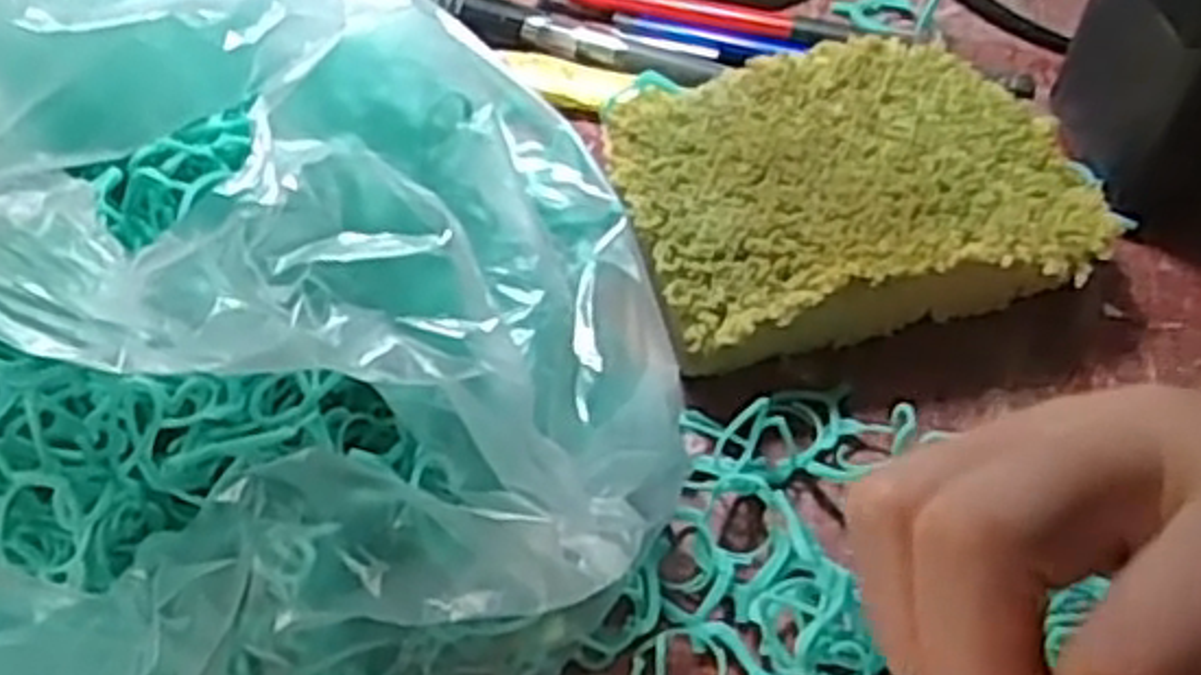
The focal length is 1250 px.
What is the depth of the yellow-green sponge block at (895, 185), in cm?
38.6
